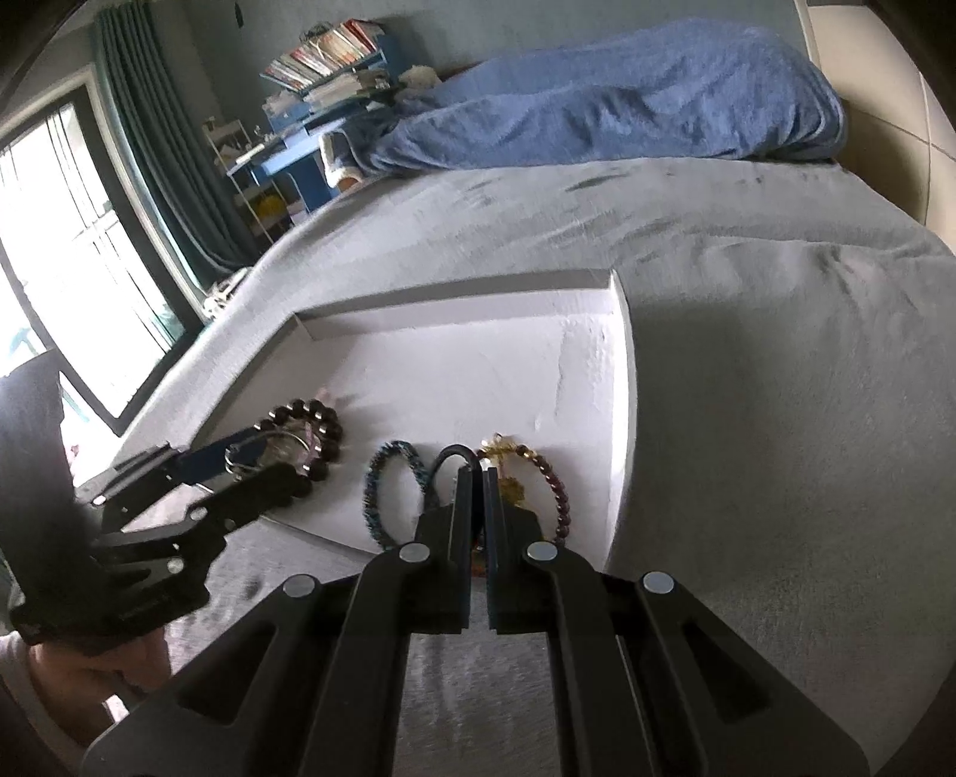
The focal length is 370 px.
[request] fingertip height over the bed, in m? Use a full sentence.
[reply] The tool tip's height over the bed is 0.039 metres.
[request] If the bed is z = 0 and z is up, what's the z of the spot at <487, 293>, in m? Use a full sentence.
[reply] Relative to the bed, the height of the spot at <487, 293> is 0.027 metres.
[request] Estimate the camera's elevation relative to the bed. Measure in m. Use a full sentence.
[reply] The lens's height over the bed is 0.152 metres.
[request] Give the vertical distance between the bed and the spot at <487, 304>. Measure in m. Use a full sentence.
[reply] Measured up from the bed, the spot at <487, 304> is at 0.018 metres.
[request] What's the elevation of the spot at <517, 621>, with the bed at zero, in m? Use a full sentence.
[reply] Relative to the bed, the height of the spot at <517, 621> is 0.075 metres.
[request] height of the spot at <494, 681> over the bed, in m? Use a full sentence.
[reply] The spot at <494, 681> is 0.000 metres above the bed.
